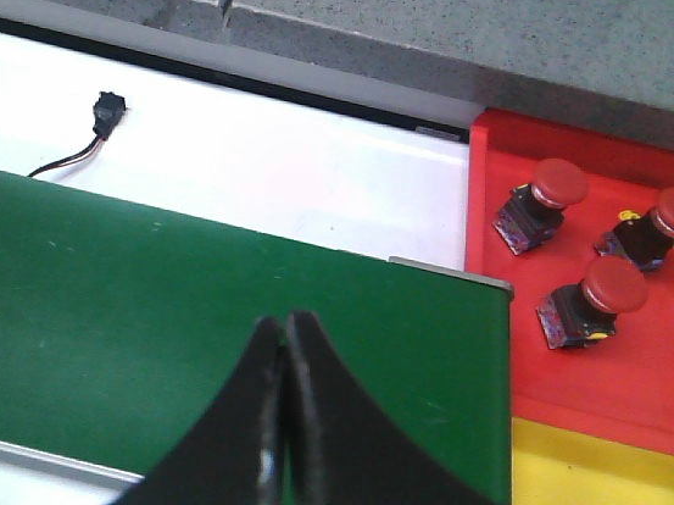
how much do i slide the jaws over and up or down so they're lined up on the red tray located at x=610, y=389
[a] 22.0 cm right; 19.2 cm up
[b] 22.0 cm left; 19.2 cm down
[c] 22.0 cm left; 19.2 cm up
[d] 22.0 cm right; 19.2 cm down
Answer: d
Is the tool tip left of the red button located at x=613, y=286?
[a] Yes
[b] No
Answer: a
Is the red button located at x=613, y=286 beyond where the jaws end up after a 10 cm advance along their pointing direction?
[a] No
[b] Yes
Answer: b
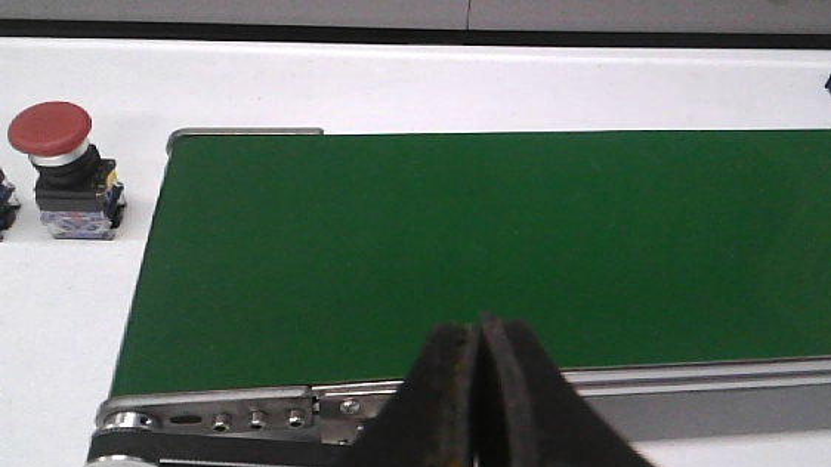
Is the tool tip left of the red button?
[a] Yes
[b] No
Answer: b
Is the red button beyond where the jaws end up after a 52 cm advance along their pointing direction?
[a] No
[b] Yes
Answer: a
